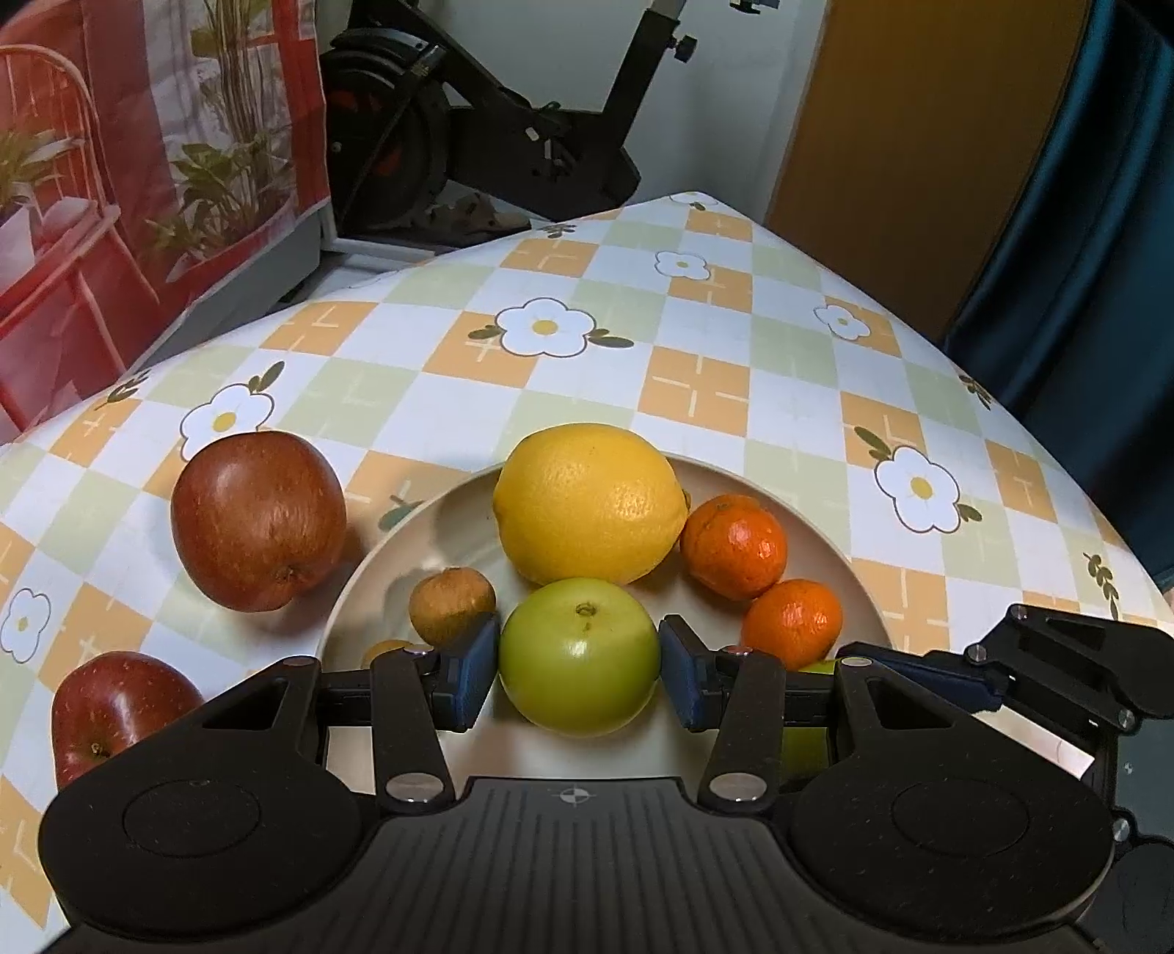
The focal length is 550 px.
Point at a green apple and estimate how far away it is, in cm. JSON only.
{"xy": [577, 650], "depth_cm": 13.0}
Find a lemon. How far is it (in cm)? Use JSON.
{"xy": [585, 498], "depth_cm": 16.2}
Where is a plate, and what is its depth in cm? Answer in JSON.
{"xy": [454, 528], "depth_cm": 19.3}
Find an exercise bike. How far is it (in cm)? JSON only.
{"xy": [397, 140], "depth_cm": 92.9}
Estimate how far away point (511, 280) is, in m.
0.32
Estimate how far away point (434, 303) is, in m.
0.30
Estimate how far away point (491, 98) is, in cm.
83.3
